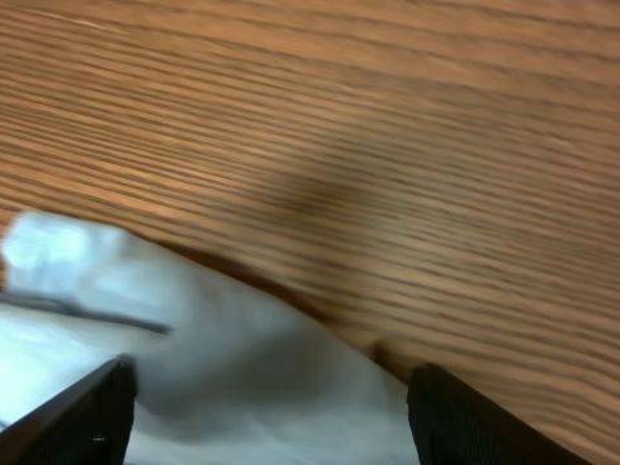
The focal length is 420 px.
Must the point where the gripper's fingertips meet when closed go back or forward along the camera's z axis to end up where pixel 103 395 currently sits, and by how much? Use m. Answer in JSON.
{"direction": "back", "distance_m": 0.019}

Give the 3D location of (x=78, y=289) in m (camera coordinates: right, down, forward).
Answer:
(-0.074, 0.018, 0.126)

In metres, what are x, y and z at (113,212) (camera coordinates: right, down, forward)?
(-0.065, -0.007, 0.132)

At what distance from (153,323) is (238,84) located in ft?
0.263

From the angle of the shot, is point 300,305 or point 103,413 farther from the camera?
point 300,305

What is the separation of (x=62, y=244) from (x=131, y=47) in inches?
2.75

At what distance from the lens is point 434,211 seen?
0.426ft

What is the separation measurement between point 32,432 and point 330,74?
11.9cm

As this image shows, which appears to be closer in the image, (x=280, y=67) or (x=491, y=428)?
(x=491, y=428)

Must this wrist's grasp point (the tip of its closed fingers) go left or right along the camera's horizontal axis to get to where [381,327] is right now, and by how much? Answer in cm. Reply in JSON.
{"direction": "right", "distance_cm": 3.0}

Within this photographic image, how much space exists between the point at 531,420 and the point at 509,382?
0.012 metres

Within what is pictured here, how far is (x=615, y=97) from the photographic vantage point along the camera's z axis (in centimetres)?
13.1

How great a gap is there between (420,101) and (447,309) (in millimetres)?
64

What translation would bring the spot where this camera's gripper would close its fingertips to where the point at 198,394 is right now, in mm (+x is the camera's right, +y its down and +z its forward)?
(-23, 13, 25)

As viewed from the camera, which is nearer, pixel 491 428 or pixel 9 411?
pixel 491 428

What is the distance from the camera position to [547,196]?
0.130 m

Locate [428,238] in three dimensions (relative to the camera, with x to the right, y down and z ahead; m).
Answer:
(0.035, 0.002, 0.129)

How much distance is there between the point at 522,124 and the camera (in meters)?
0.131

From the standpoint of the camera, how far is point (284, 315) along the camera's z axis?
0.410 ft

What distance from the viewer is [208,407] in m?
0.119

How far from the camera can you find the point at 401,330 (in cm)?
12.8

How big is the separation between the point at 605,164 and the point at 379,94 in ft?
0.225

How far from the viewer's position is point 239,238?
130 millimetres

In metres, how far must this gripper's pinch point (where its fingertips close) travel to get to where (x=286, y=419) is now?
0.033

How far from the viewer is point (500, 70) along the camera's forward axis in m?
0.132
